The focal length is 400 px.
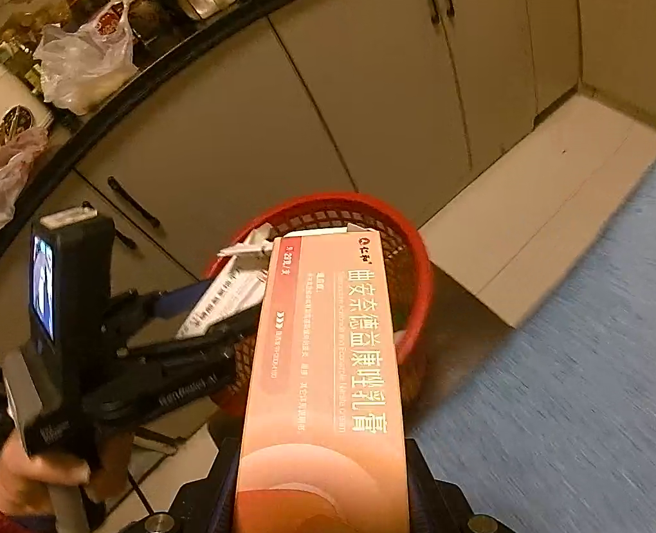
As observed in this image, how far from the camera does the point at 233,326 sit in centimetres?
23.3

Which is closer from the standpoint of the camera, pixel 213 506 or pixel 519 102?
pixel 213 506

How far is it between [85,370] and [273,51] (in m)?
0.617

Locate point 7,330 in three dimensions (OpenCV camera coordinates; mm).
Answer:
(-582, 83, 535)

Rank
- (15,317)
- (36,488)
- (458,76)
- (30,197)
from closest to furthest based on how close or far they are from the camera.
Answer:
(36,488), (30,197), (15,317), (458,76)

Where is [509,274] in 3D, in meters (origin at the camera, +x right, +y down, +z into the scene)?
(0.482, 0.004, 0.976)

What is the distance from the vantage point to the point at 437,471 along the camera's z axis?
5.38 inches

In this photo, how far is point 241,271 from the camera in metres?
0.291

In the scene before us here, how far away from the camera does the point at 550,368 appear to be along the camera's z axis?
144mm

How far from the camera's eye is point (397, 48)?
0.745 m

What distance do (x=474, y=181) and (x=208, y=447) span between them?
1150 mm

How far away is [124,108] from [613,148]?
143.3 cm

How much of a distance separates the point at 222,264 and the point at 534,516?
31.2 cm

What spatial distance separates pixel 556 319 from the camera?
15.5cm

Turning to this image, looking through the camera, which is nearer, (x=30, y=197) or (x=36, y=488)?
(x=36, y=488)

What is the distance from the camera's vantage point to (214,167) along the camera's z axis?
66.6cm

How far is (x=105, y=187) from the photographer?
1.835 ft

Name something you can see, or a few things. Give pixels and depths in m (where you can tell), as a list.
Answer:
- basket (414, 275)
- bench (646, 352): 0.130 m
- orange medicine box (324, 481): 0.089 m
